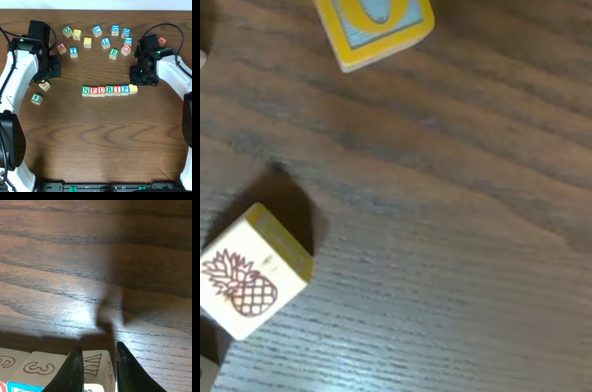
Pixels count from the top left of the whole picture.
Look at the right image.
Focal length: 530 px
the pineapple block located at 244,276 width estimate: 38 mm
